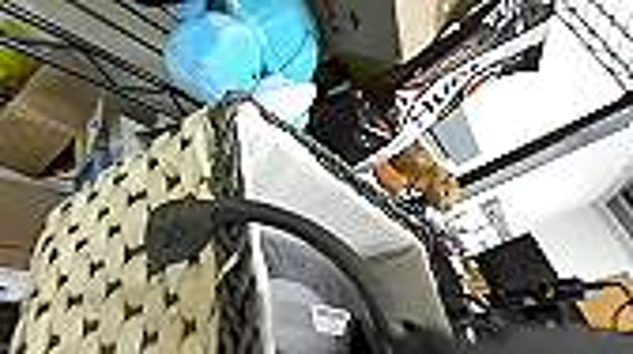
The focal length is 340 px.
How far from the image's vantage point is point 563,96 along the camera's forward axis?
122.3 cm

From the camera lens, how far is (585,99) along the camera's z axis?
50.76 inches

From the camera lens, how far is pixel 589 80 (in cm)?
118.4

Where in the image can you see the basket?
(122, 273)

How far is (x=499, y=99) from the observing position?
113.6cm

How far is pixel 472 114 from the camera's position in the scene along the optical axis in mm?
1177

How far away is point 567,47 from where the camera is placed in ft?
3.254

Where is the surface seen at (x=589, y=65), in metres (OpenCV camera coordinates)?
(0.925, -0.402, 1.117)

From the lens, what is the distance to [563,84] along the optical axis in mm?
1159

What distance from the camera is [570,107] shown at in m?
1.310
